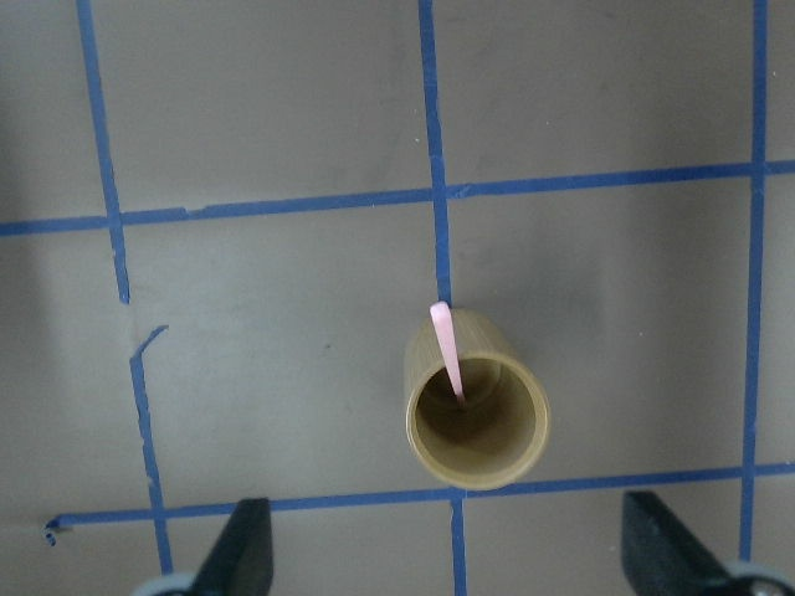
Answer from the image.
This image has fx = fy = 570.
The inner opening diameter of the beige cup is 3.0 inches.
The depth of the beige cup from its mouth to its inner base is 4.7 inches.
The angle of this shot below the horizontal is 80°.
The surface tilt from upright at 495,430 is 1°.
